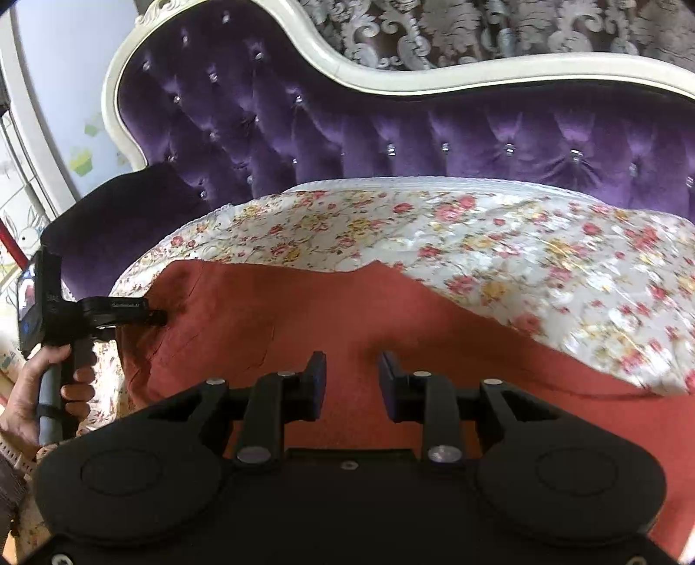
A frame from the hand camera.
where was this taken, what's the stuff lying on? It's on a sofa or bed with a curved tufted back, covered with a floral cloth.
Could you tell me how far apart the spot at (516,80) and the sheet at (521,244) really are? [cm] ~23.9 cm
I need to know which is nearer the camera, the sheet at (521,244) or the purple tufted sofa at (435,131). The sheet
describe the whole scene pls A purple tufted backrest with a cream frame curves behind a floral cover, and a patterned grey curtain hangs above it. A rust-red cloth item lies across the cover. A black two-jaw gripper fills the bottom of the view, and at the left a hand holds a second black handheld device against the cloth.
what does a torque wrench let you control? How tightly a fastener is turned
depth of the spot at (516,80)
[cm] ~33.4 cm
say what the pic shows A reddish piece of fabric or clothing is spread over a flower-print cover, with a black gripper in front and a hand holding another black device at the left.
